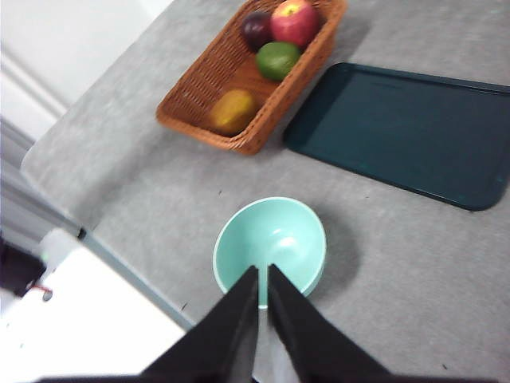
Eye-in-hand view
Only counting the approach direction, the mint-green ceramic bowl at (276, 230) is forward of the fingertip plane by 260 millimetres.
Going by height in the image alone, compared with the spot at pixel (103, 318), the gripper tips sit higher.
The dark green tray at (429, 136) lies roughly 364 millimetres from the fingertips.
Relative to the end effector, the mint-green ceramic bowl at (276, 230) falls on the right.
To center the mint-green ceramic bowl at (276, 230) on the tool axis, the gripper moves 17 millimetres right and 119 millimetres down.
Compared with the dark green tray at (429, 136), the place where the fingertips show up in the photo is lower.
